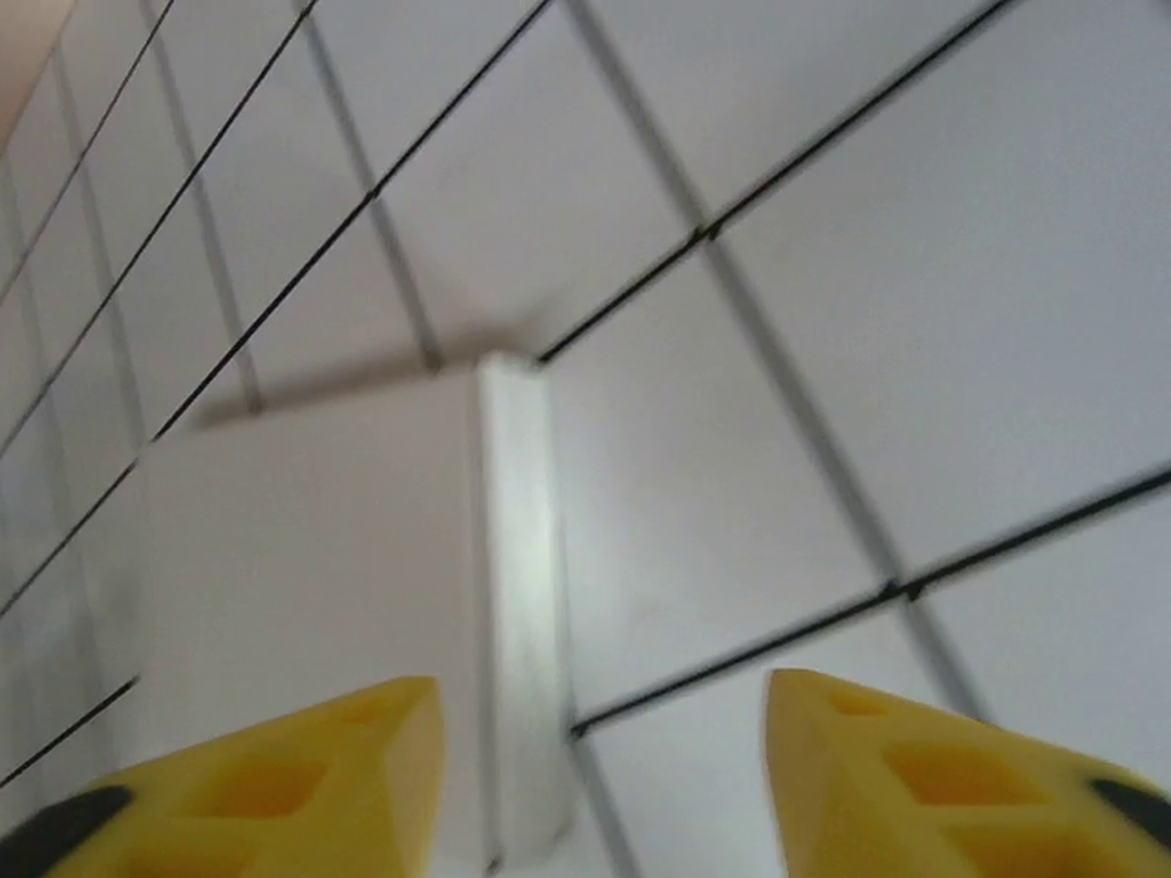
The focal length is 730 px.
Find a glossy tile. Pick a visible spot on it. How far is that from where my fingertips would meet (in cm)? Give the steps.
Where the fingertips would meet: at (601, 713), depth ≈ 9.3 cm
Glossy tile: at (961, 275), depth ≈ 15.3 cm
Ahead = object depth − fingertip depth = 15.3 − 9.3 = 6.0 cm
Right of the fingertips ≈ 7.8 cm
Down from the fingertips ≈ -7.1 cm
Distance = √(ahead² + right² + down²) = √(6.0² + 7.8² + (-7.1)²) = 12.1 cm
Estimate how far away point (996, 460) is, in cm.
14.8
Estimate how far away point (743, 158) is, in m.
0.183
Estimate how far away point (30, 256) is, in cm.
46.7
